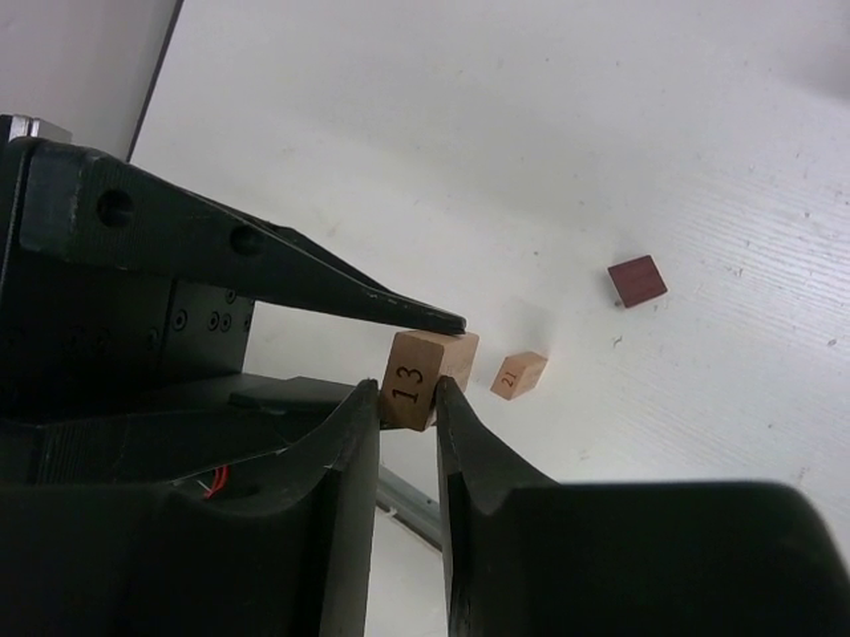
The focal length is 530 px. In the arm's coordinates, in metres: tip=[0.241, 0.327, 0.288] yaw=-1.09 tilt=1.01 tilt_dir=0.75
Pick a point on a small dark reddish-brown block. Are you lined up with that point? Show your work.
Small dark reddish-brown block: pixel (639, 282)
Going straight down, the gripper lands at: (409, 389)
Gap right in the picture ≈ 0.056 m
Gap up in the picture ≈ 0.061 m
Picture right, in the arm's axes = (cos(yaw), sin(yaw)) = (cos(-1.09), sin(-1.09)) = (0.462, -0.887)
Picture up, in the arm's axes = (-sin(yaw), cos(yaw)) = (0.887, 0.462)
Move = gap right × picture right + gap up × picture up = 0.056 × (0.462, -0.887) + 0.061 × (0.887, 0.462) = (0.080, -0.021) m
New position = tip + move = (0.241, 0.327) + (0.080, -0.021) = (0.321, 0.306) m
Length of the move = √(0.080² + (-0.021)²) = 0.083 m
Lined up (within 0.02 m)? 0.083 ≥ 0.02, so no
